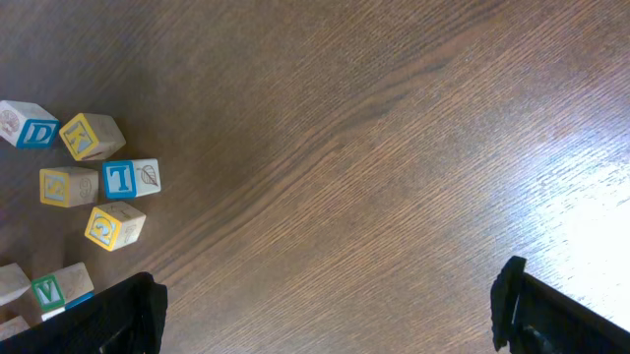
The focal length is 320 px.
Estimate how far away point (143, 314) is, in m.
0.083
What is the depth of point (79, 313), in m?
0.066
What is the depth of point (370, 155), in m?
0.249
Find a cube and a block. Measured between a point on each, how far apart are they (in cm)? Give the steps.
Cube: at (69, 183), depth ~ 27.3 cm
Block: at (30, 126), depth ~ 28.0 cm
Gap across the image ~ 6.5 cm
Depth gap = 28.0 - 27.3 = 0.7 cm
Distance = sqrt(gap across the image**2 + depth gap**2) = sqrt(6.5**2 + 0.7**2) = 6.5 cm
